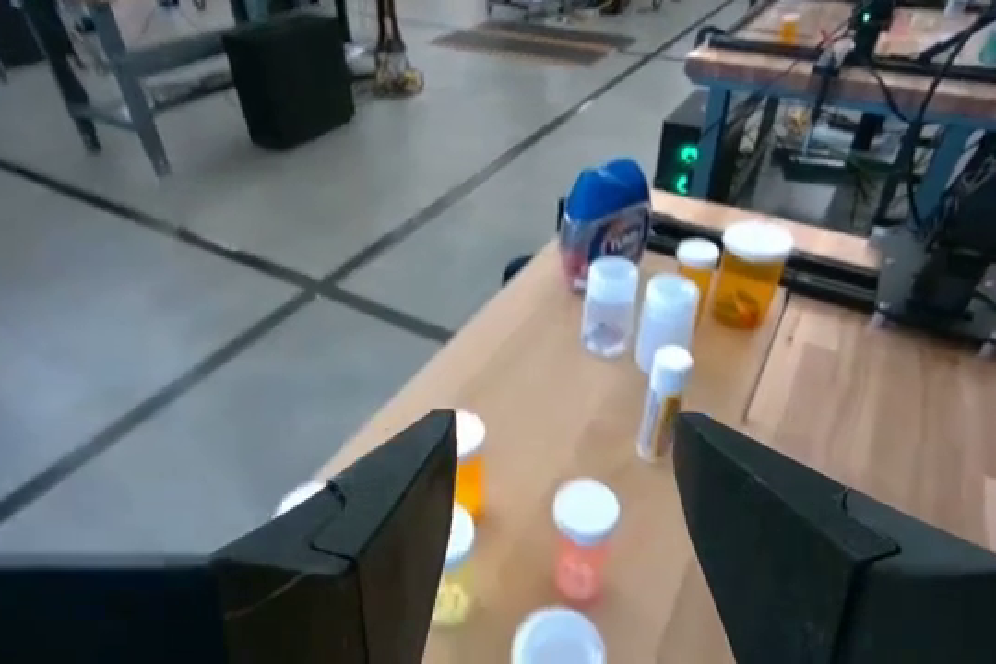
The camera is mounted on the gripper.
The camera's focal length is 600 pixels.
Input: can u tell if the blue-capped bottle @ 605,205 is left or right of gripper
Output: Right!
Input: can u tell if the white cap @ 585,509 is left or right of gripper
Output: Right!
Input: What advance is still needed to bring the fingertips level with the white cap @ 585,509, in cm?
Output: 10 cm along the approach axis.
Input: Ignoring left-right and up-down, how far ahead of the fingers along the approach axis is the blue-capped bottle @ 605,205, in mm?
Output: Around 331 mm to go.
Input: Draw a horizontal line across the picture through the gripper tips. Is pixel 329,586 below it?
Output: Yes.
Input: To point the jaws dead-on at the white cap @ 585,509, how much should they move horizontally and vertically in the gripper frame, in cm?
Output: Shift 1 cm right and 9 cm down.
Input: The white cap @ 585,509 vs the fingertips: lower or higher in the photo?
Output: The white cap @ 585,509 is lower in the photo.
